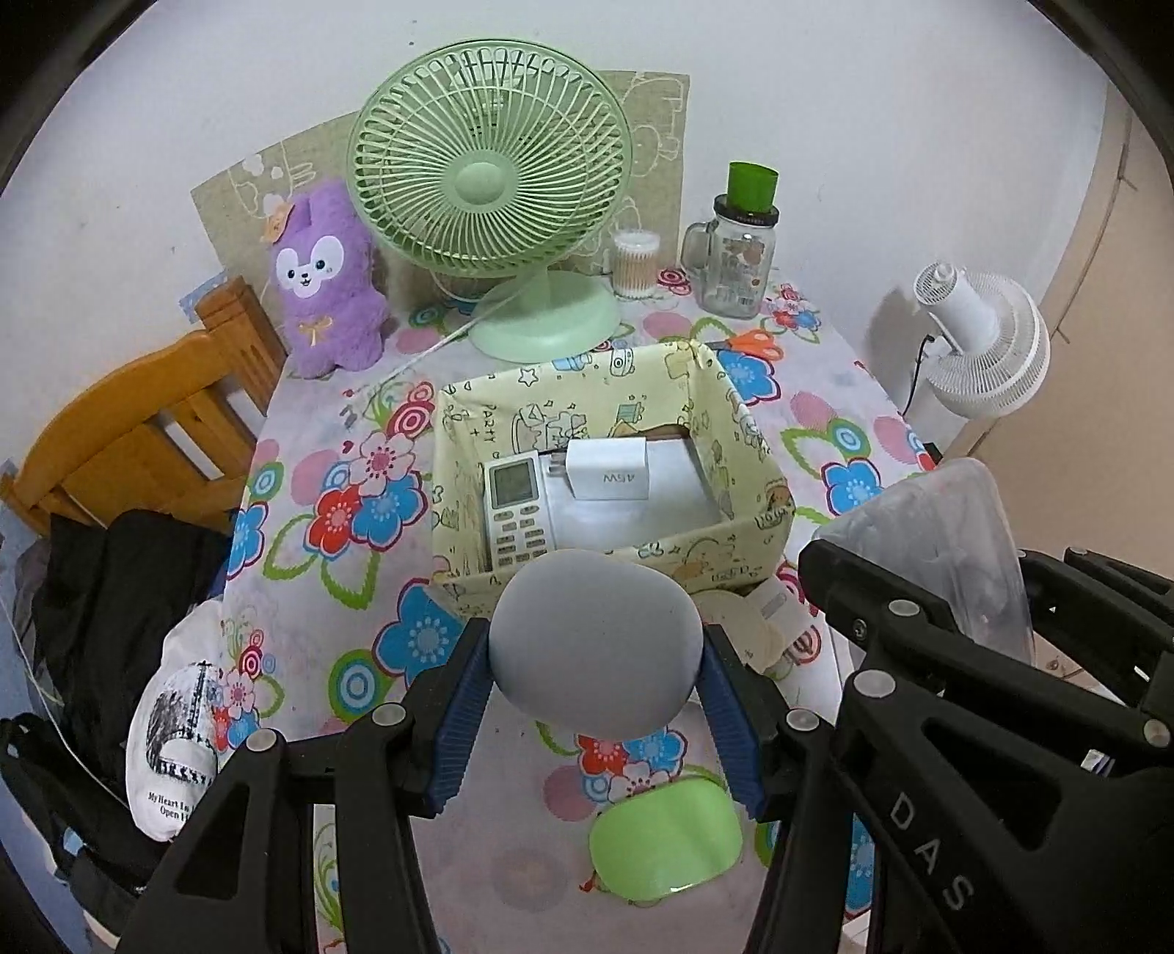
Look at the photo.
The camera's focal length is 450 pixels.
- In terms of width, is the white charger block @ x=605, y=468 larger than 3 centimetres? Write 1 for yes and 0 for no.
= 1
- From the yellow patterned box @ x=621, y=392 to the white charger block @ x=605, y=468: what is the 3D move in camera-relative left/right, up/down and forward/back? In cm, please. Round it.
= 1 left, 6 down, 1 back
